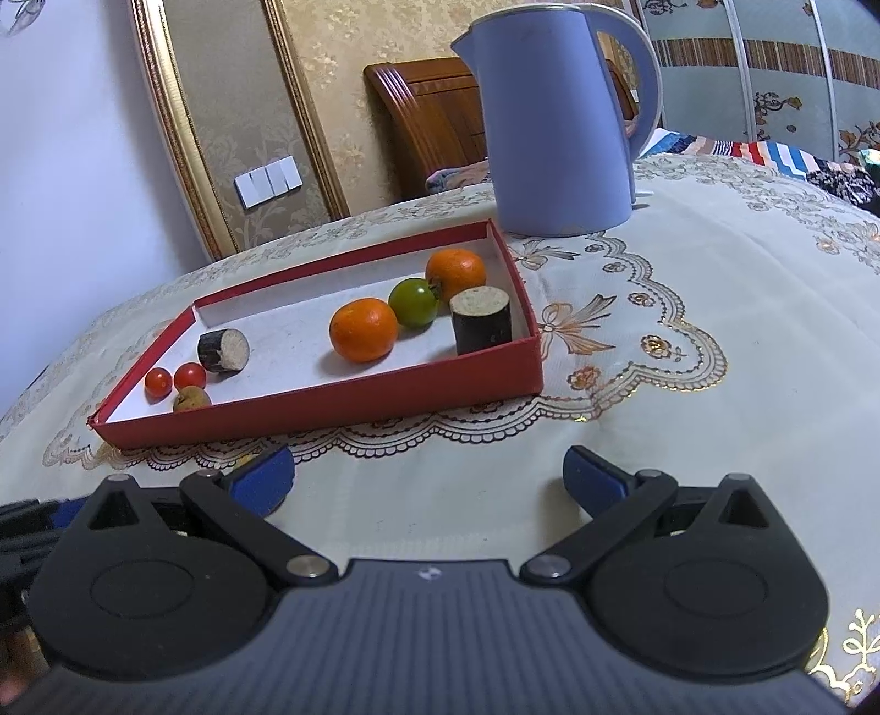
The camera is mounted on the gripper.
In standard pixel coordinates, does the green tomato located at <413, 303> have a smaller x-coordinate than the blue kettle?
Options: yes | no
yes
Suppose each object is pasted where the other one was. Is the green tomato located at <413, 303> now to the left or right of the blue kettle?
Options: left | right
right
